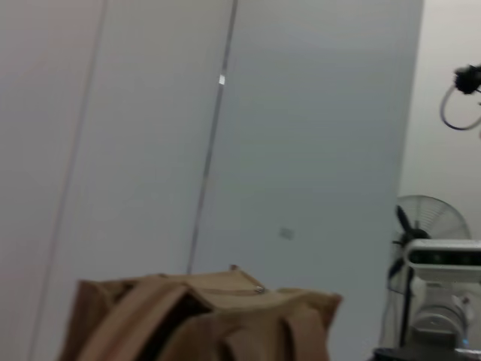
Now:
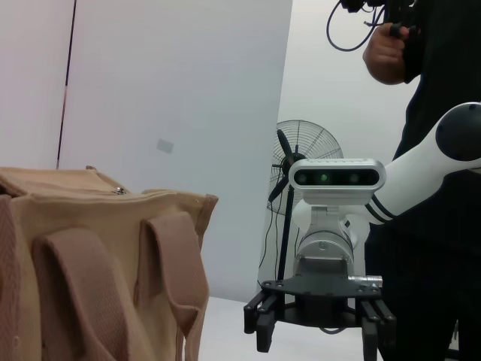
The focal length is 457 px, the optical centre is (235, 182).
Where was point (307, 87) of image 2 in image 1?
[424, 162]
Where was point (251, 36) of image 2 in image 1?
[364, 134]
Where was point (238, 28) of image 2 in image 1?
[352, 127]
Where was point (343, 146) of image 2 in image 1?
[470, 222]
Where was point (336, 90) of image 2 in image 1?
[457, 164]
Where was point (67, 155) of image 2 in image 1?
[201, 242]
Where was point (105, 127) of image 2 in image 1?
[233, 217]
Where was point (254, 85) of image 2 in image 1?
[369, 177]
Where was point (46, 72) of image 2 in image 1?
[188, 173]
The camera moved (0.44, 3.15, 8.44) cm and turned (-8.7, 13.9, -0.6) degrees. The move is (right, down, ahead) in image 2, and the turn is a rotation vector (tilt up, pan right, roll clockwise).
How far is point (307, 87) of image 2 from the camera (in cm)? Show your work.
Match in image 1: (424, 162)
Lens distortion: small
Without the rotation = (424, 162) rotated by (8.7, -13.9, 0.6) degrees = (306, 96)
Parallax in y = 96 - 87 = 9 px, too small to triangulate
Estimated depth: about 233.9 cm
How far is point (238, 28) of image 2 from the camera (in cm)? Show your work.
Match in image 1: (352, 127)
Lens distortion: small
Without the rotation = (352, 127) rotated by (8.7, -13.9, 0.6) degrees = (241, 58)
Parallax in y = 58 - 28 = 30 px
Pixels from centre = 58 - 182 = -124 px
Depth = (focal length * move down - pixels from centre * move ahead) / parallax = (457 * 3.15 - (-124) * 8.44) / 30 = (1439.55 - (-1046.56)) / 30 = 2486.11 / 30 = 82.9 cm
